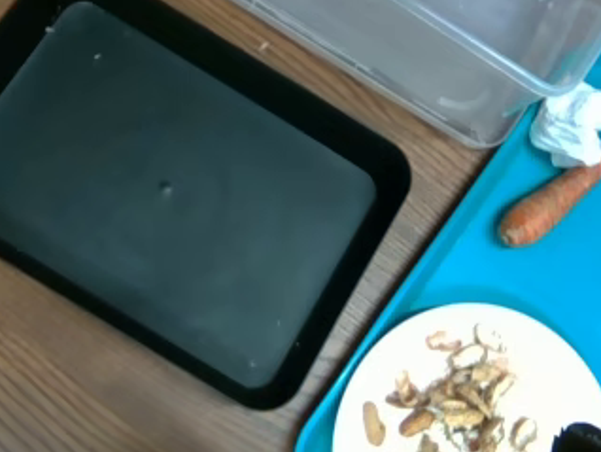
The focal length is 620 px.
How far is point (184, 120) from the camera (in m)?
0.409
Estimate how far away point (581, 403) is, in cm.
39.5
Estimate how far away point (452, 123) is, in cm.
42.9
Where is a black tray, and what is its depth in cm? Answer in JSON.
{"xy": [118, 152], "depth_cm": 39.9}
